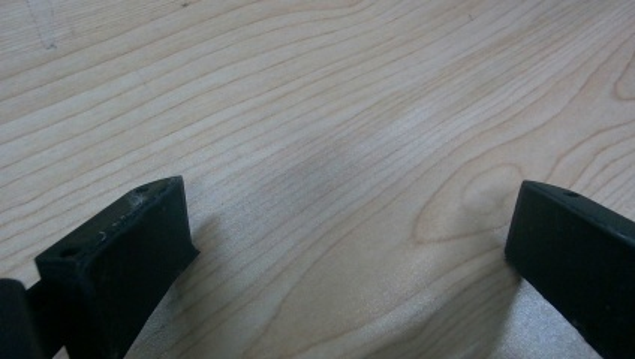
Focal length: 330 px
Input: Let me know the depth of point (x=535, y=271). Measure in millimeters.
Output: 80 mm, roughly.
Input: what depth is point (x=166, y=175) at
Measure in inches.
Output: Maybe 4.3 in.
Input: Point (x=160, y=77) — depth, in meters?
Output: It's 0.125 m away.
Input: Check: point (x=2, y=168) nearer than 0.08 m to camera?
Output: no
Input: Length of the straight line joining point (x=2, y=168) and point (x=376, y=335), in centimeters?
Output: Around 13.2 cm.
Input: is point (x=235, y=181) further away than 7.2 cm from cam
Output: yes
